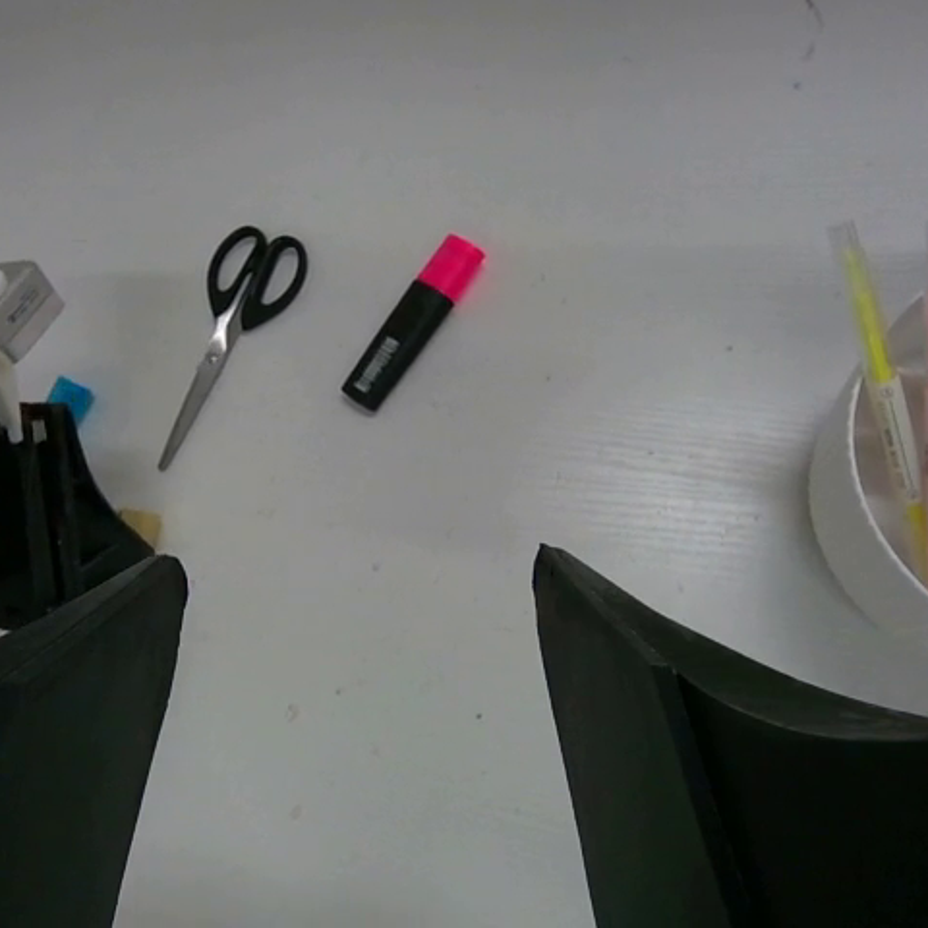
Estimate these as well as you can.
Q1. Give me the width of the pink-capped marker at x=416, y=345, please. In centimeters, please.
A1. Close to 2.5 centimeters.

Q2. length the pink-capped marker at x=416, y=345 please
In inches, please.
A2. I'd guess 4.2 inches.

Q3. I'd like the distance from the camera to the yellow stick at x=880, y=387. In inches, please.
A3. Estimated at 10.0 inches.

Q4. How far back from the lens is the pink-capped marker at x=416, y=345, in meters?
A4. Approximately 0.407 meters.

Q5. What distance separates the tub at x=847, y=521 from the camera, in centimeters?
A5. The camera is 26.0 centimeters from the tub at x=847, y=521.

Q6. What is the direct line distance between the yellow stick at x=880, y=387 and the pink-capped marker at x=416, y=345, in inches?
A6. Approximately 8.6 inches.

